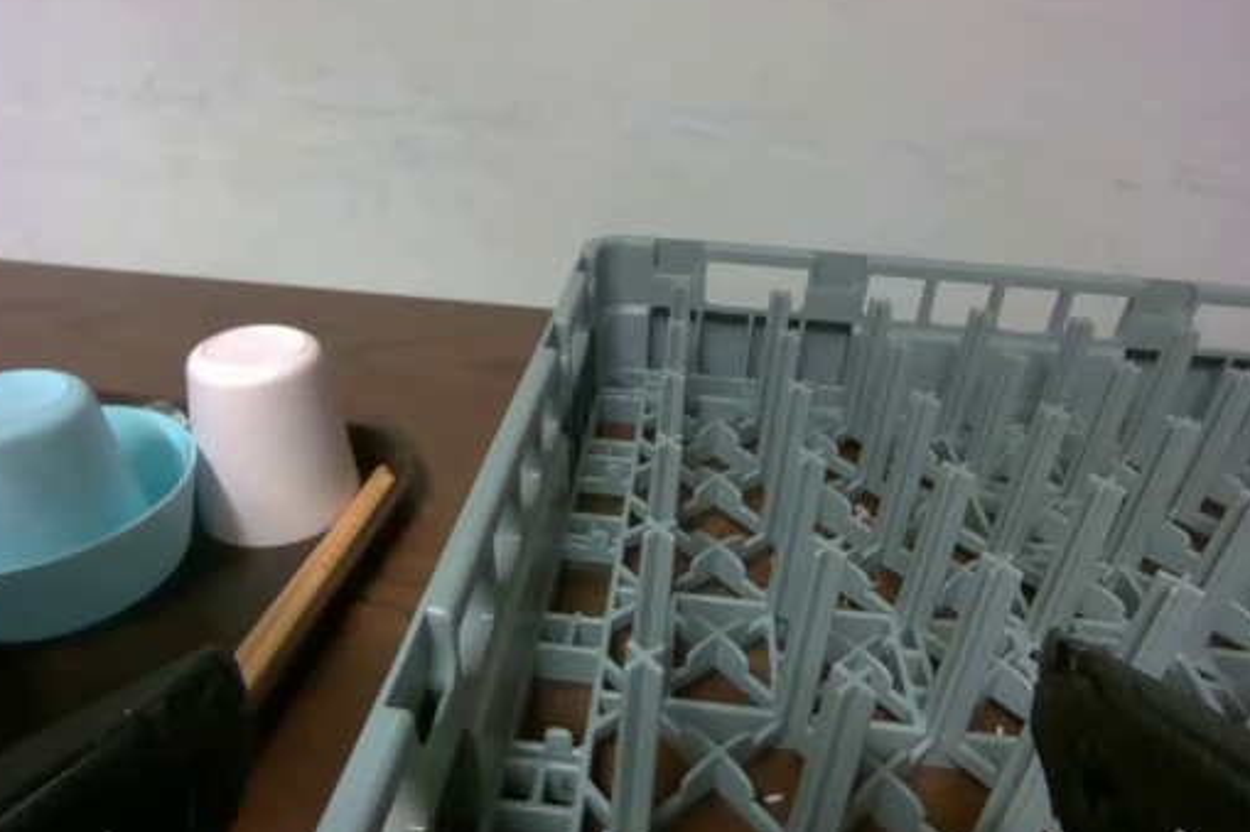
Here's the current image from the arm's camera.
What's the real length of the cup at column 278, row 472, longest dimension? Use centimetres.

Approximately 9.9 centimetres.

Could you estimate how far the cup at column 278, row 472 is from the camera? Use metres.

0.346 metres.

